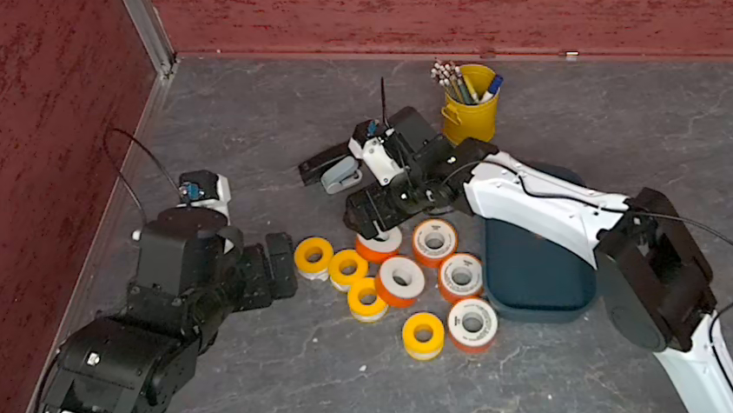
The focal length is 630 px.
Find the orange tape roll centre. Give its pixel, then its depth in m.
(400, 280), 0.921 m
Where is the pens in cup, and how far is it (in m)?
(447, 74), 0.978 m
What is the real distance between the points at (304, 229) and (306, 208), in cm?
4.0
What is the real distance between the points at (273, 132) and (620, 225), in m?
0.709
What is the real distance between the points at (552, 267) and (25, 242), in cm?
74.6
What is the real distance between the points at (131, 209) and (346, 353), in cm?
43.6
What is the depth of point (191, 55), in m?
1.256
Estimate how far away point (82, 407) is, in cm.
44.6
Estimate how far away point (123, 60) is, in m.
1.131
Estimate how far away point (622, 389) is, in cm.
84.6
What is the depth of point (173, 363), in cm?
47.6
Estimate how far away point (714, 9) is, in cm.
118.7
